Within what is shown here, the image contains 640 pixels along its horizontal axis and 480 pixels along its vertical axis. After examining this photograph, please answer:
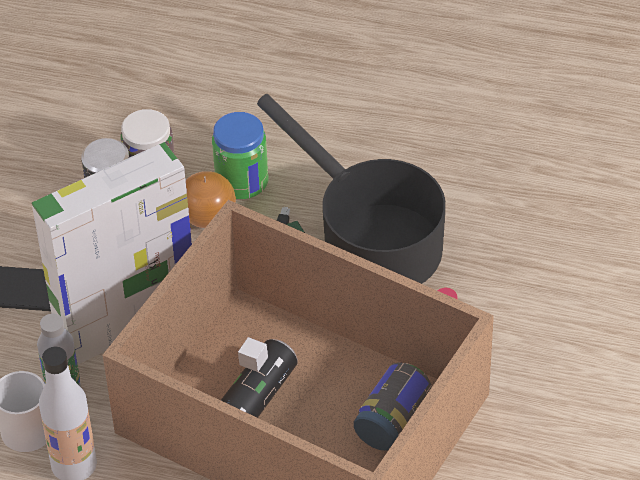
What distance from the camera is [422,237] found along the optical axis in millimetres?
3221

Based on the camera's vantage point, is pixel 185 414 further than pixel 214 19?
No

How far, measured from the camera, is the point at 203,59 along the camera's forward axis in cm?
346.5

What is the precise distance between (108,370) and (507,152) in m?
0.745

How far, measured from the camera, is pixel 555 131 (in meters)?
3.352

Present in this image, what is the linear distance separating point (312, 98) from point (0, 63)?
18.96 inches

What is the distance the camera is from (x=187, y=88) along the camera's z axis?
3426 mm

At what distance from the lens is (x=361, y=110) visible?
338.8cm

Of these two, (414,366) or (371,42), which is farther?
(371,42)

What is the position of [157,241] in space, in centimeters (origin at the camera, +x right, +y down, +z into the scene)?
(-21.4, 0.2, 300.8)

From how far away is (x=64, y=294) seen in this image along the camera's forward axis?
2.976 m

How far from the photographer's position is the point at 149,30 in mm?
3508

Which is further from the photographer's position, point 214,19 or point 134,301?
point 214,19

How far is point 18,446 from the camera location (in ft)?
9.822

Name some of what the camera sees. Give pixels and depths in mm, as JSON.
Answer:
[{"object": "box", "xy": [112, 244], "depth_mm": 2961}, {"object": "pot", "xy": [376, 206], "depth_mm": 3260}]

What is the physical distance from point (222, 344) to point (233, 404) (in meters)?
0.151

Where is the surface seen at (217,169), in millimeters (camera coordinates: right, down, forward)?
(-146, -100, 3249)

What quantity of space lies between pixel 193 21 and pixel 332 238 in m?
0.557
